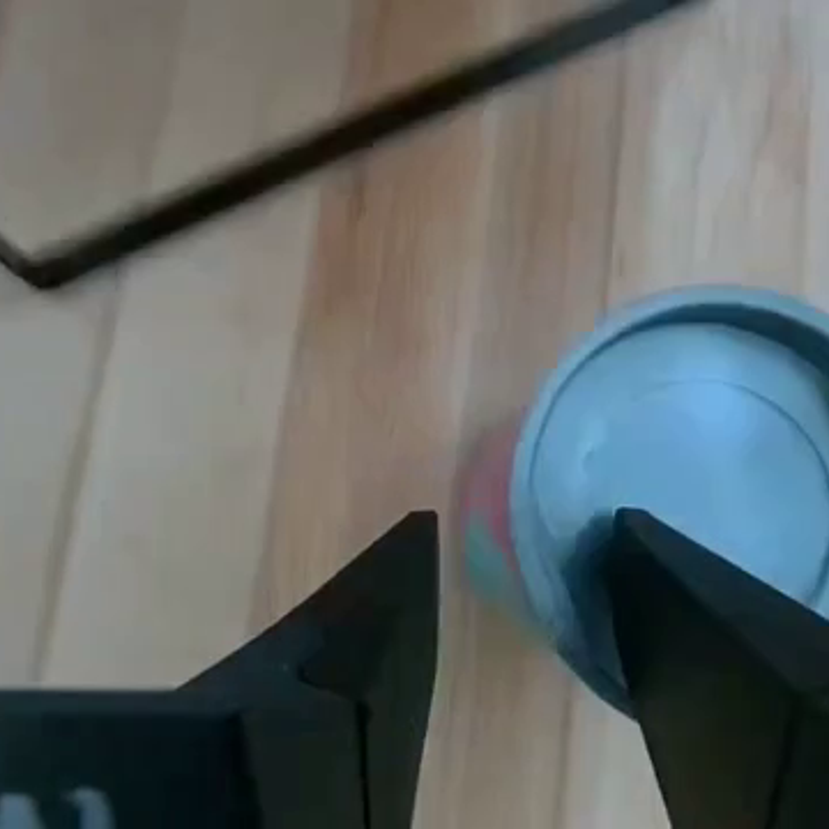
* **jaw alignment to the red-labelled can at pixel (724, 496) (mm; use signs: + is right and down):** 28, -6
